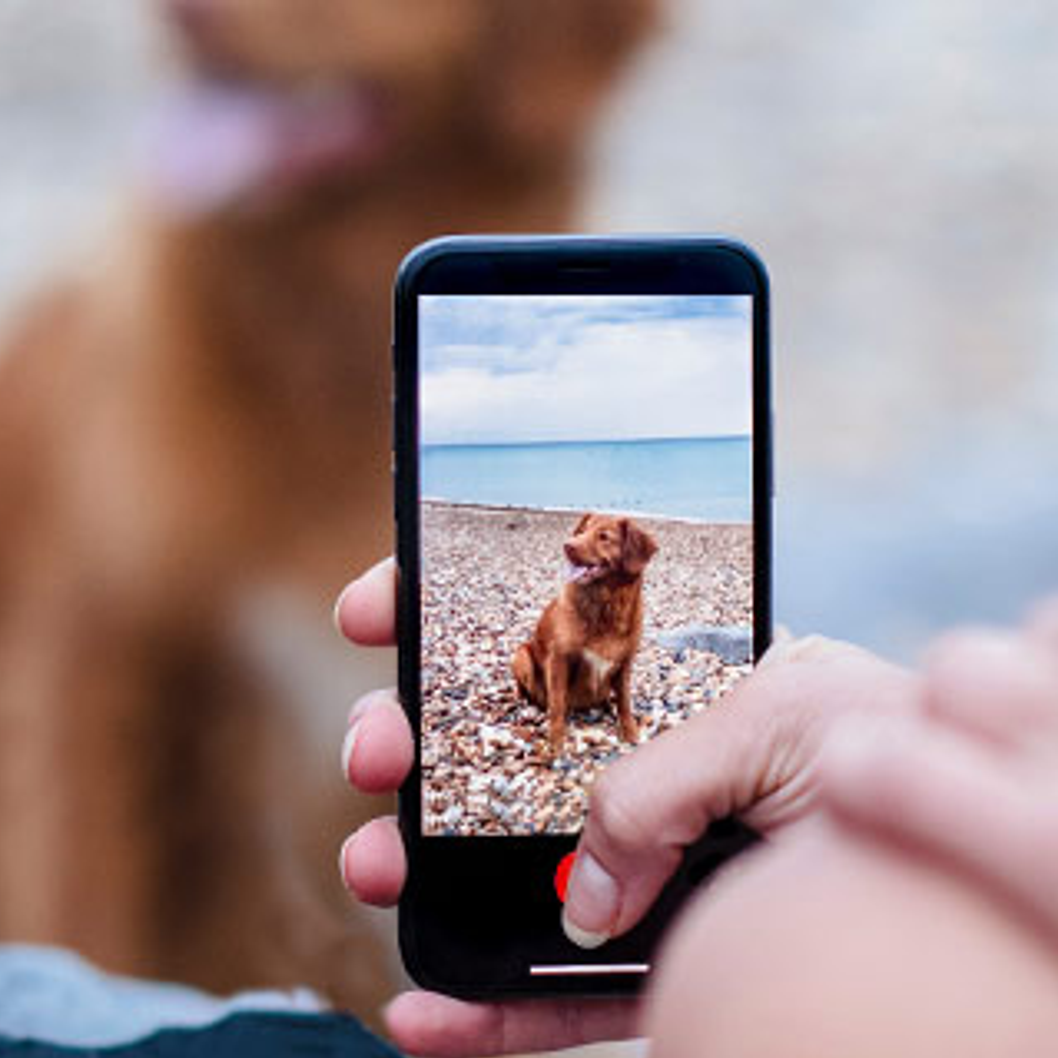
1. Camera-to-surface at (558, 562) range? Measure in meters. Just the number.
0.44
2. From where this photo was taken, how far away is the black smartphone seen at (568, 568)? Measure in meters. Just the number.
0.44
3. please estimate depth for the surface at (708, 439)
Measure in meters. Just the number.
0.44
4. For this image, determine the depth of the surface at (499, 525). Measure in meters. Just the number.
0.44
